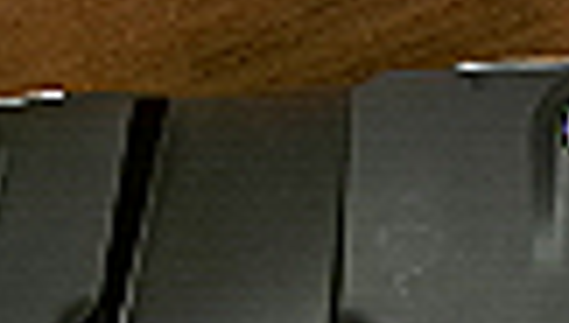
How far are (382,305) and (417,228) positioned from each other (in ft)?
0.190

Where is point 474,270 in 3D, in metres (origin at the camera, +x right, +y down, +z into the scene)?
(0.125, 0.072, 0.409)

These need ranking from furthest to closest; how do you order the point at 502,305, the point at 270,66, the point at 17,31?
the point at 17,31, the point at 270,66, the point at 502,305

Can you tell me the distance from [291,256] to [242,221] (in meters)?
0.053

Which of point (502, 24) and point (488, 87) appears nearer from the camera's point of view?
point (488, 87)

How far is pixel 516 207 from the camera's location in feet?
1.358

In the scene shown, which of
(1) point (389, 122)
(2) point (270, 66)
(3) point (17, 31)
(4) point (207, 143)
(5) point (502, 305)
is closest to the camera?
(5) point (502, 305)

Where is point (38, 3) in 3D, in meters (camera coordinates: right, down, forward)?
(-0.352, -0.226, 0.941)

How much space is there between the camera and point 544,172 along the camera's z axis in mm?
415

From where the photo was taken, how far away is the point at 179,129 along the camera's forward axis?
567 millimetres

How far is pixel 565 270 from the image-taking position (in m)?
0.394

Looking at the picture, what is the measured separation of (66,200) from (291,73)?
340mm

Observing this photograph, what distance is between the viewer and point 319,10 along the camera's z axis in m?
0.800

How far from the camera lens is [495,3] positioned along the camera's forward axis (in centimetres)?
69.0

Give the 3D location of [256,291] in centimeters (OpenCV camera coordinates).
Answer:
(-2.1, 10.0, 47.9)

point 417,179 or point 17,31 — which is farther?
point 17,31

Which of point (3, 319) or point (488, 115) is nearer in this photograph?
point (488, 115)

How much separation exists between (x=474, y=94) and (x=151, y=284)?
28.8 centimetres

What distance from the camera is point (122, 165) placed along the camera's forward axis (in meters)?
0.525

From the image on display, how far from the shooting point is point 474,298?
0.403m

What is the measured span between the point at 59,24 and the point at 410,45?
503 mm

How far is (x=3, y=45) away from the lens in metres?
0.951

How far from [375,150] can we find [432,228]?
7.0 cm
